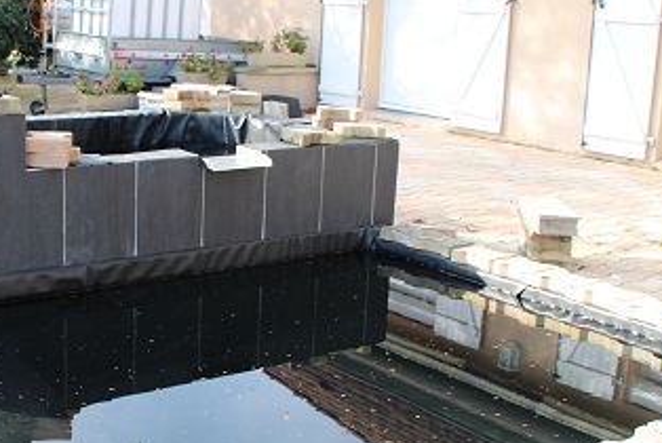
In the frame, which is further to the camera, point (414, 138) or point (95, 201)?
point (414, 138)

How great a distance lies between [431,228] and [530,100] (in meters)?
4.30

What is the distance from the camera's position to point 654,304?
4908 mm

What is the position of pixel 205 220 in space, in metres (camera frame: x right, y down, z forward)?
(-0.65, -0.01, 5.60)

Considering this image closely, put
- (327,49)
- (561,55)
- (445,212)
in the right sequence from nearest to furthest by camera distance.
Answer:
(445,212), (561,55), (327,49)

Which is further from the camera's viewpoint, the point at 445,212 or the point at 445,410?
the point at 445,212

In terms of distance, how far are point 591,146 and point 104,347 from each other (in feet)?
22.1

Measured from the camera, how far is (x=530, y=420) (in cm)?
433

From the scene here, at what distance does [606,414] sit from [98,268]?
2.44 meters

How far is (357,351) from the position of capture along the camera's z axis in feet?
16.5

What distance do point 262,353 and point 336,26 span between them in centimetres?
856

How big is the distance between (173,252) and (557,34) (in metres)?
6.10

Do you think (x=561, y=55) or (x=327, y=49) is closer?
(x=561, y=55)

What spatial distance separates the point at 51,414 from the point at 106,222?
1.41 meters

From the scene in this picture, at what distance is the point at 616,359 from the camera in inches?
192

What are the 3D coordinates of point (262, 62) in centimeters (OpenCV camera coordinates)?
(-81, -187, 1285)

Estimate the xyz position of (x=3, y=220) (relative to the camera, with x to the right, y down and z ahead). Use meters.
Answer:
(-1.50, -0.01, 4.86)

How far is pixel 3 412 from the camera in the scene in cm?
398

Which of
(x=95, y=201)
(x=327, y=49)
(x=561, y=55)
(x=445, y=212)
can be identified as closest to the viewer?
(x=95, y=201)

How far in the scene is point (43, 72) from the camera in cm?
1339

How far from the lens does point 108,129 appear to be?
20.8 ft

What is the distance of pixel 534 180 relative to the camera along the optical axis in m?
9.10

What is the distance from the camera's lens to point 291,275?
5887 mm
